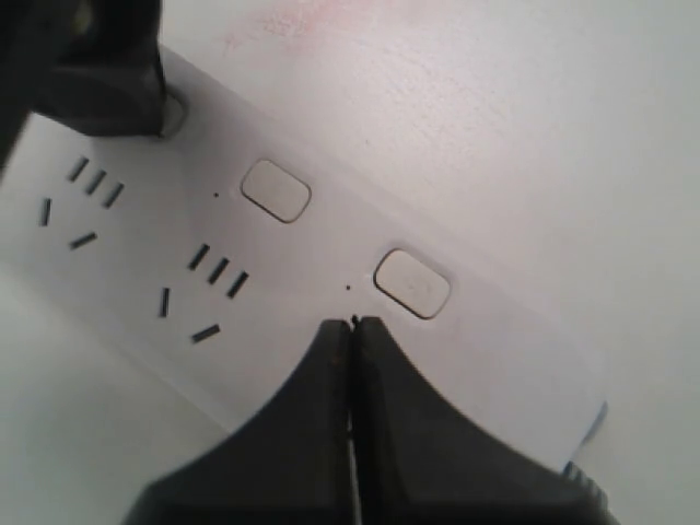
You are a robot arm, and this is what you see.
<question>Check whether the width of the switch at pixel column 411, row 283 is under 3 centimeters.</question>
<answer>yep</answer>
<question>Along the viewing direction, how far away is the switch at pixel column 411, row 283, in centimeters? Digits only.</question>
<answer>14.8</answer>
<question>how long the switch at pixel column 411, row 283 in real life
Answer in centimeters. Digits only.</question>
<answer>2.1</answer>
